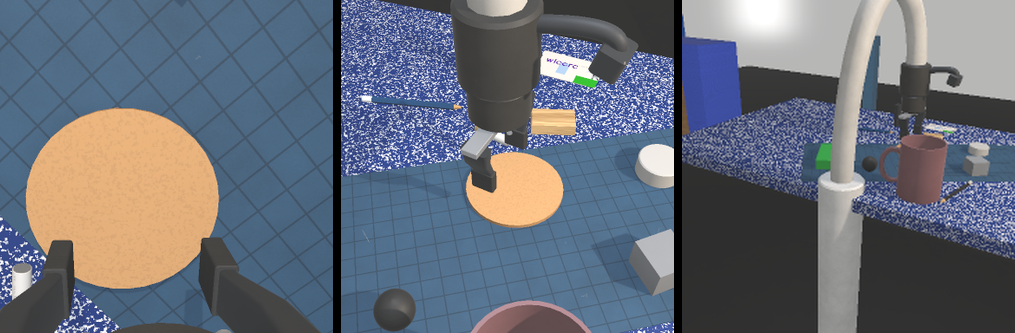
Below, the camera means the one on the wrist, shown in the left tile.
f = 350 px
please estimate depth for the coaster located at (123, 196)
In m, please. 0.177 m
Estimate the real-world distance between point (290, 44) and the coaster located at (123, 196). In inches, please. 4.2 in
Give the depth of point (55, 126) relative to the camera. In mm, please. 167 mm
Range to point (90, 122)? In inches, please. 6.5 in
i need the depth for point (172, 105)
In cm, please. 17.2 cm
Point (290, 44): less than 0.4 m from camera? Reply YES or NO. YES
